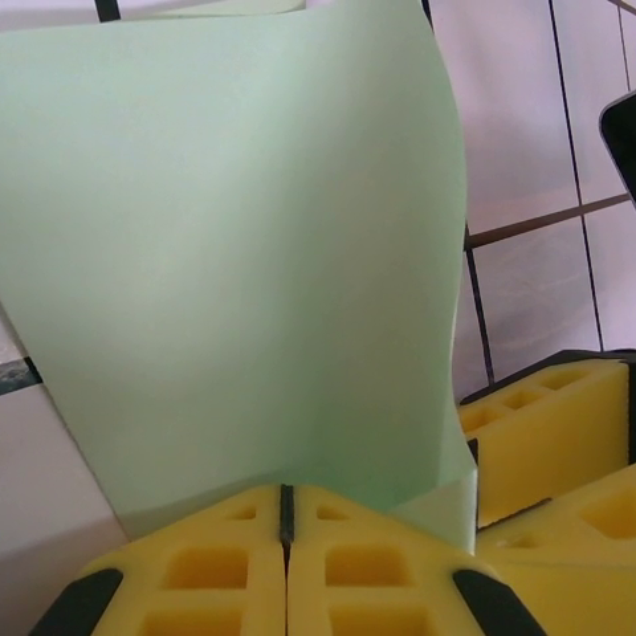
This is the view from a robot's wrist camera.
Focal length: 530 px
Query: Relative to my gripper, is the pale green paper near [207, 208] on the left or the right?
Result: left
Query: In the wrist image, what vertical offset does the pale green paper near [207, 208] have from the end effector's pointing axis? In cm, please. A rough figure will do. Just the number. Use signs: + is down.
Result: -5
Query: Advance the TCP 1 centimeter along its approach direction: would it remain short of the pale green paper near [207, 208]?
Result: yes
